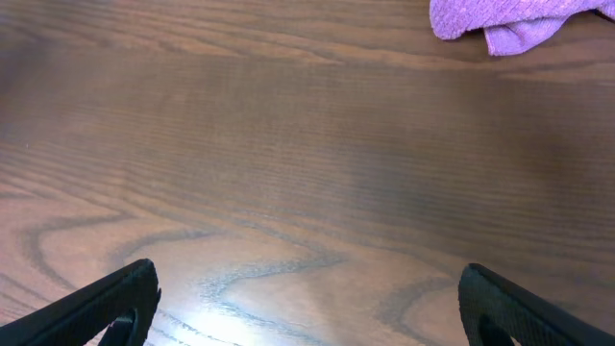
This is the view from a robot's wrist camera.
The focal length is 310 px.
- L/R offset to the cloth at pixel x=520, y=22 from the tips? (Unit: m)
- Right: 0.181m
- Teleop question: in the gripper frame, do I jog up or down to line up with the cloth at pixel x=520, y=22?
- Up
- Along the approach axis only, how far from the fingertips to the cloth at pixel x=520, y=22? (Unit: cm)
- 22.0cm
